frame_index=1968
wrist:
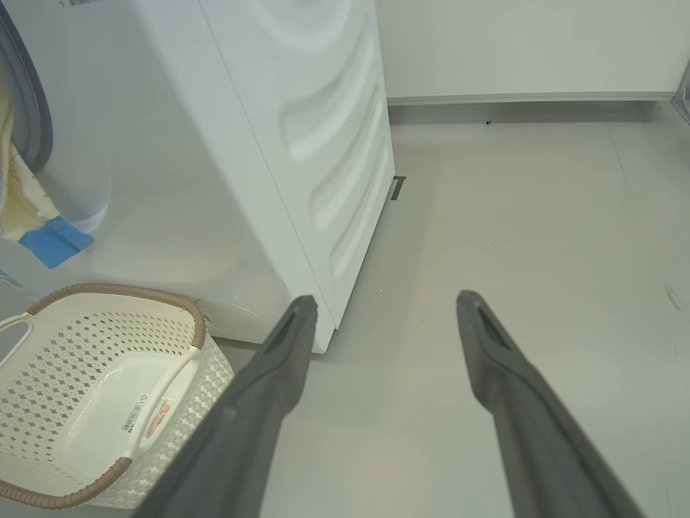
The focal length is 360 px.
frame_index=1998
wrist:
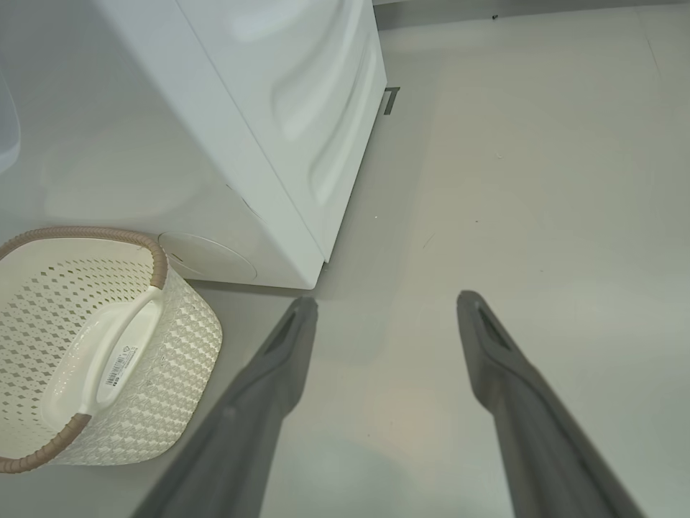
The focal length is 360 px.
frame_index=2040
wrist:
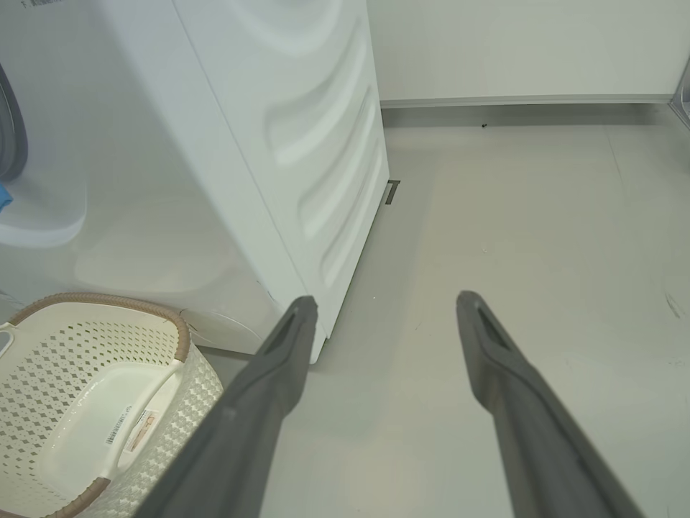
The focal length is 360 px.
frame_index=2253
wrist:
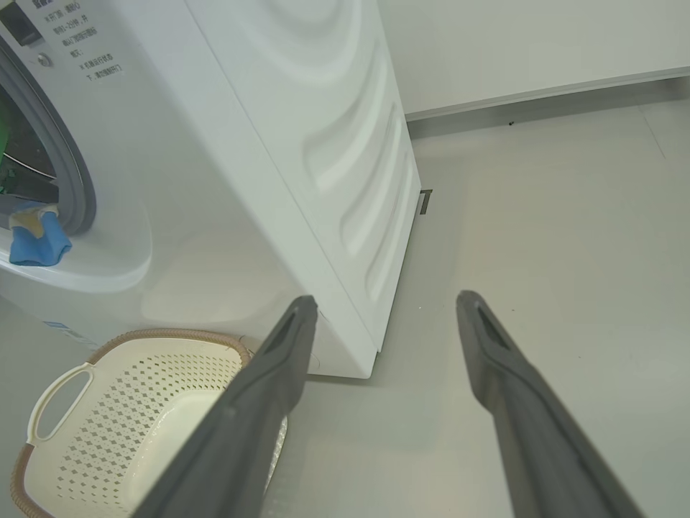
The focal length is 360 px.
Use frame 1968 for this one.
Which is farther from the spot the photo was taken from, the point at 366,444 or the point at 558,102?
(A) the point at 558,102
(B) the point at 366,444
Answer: (A) the point at 558,102
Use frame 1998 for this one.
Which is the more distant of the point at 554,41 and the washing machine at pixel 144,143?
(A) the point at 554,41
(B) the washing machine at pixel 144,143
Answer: (A) the point at 554,41
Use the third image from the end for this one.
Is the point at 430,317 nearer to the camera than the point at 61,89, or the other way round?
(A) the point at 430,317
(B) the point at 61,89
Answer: (B) the point at 61,89
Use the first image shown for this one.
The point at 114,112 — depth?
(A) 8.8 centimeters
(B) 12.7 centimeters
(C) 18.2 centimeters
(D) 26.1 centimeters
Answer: (D) 26.1 centimeters
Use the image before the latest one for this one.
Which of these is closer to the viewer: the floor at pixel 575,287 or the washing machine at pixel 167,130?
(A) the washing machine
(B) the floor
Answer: (A) the washing machine
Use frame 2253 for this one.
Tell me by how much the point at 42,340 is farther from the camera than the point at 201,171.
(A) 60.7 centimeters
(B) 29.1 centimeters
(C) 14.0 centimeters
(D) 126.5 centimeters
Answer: (A) 60.7 centimeters
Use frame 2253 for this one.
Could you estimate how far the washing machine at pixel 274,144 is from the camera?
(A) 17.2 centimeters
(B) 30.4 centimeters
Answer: (B) 30.4 centimeters
